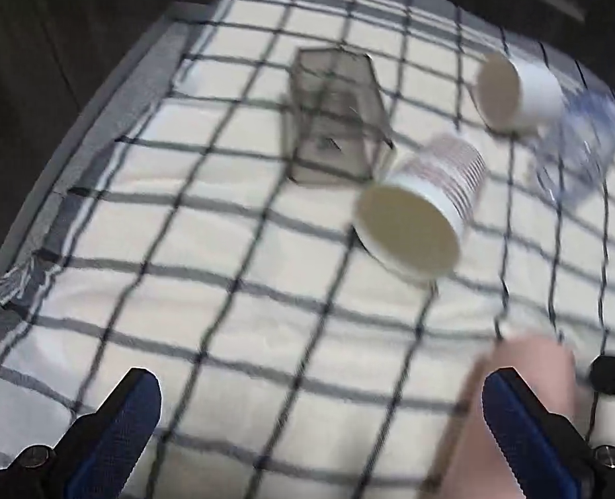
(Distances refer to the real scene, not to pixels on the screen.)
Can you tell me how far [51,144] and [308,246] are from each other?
27.74 inches

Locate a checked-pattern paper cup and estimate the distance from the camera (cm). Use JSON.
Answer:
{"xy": [419, 214], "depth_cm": 22.2}

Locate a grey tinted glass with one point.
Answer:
(336, 115)

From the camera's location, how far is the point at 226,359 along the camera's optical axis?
0.231 metres

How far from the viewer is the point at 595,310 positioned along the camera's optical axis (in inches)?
10.92

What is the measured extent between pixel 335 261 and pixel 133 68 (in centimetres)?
91.0

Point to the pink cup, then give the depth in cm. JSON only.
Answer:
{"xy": [485, 460], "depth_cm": 17.4}

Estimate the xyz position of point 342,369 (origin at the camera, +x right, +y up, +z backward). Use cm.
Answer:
(2.1, -7.2, -23.7)

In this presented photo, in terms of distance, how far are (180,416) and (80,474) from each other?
0.162 meters

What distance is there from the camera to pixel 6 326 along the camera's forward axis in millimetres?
211

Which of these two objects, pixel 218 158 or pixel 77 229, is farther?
pixel 218 158

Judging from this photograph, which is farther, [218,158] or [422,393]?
[218,158]

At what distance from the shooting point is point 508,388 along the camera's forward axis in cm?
9.2

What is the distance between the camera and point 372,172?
11.68 inches

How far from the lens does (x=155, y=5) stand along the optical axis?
0.847m

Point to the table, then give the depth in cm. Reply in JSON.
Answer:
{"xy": [207, 287], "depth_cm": 24.7}

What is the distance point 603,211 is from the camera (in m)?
0.322

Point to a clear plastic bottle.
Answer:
[578, 148]

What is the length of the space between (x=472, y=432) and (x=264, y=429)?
0.118 meters

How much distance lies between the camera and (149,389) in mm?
102

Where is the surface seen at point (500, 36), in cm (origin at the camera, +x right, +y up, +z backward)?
(23.2, 26.2, -40.7)

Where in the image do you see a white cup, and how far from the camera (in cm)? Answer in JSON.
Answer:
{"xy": [515, 88], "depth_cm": 28.8}

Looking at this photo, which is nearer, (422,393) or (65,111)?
(422,393)
